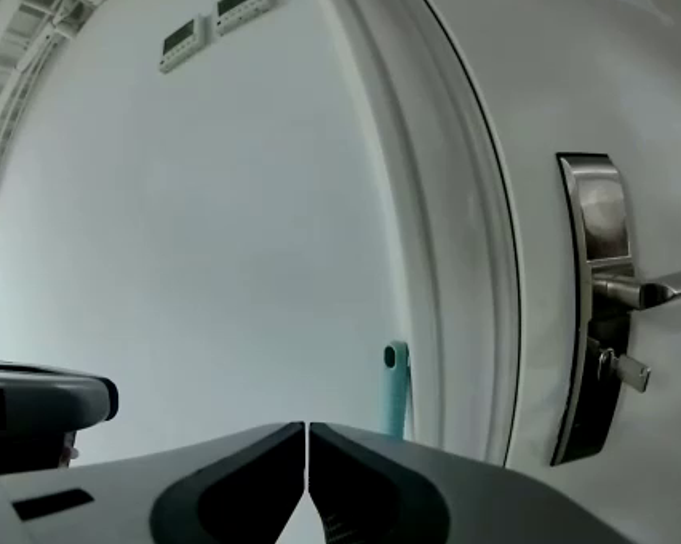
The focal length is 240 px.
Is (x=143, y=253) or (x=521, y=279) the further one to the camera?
(x=143, y=253)

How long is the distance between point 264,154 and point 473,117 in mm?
219

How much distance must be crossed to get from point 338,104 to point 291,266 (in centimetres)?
18.1

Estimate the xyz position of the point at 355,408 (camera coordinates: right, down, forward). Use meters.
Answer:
(0.019, 0.151, 0.245)

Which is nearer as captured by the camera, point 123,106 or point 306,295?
point 306,295

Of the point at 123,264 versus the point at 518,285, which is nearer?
the point at 518,285

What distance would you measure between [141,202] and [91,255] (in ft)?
0.669

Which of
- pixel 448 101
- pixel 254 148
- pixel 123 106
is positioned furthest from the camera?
pixel 123 106

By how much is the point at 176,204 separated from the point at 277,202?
0.516ft

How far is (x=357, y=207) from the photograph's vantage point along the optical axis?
0.775 feet

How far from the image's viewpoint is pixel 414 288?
199 millimetres

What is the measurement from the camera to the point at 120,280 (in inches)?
12.65

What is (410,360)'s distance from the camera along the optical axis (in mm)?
214

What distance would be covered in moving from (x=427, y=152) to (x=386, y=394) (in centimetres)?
23.2

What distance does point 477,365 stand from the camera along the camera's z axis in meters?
0.205

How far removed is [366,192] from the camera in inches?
9.18

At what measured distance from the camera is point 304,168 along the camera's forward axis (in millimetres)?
246

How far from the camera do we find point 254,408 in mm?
272

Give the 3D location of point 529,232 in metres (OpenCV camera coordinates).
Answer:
(0.178, -0.039, 0.201)

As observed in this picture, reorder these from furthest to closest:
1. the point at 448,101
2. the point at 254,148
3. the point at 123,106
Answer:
the point at 123,106, the point at 254,148, the point at 448,101

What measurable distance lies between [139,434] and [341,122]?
0.656 meters

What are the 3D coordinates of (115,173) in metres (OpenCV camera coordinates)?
(-0.393, -0.188, 0.315)

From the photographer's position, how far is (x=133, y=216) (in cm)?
30.6
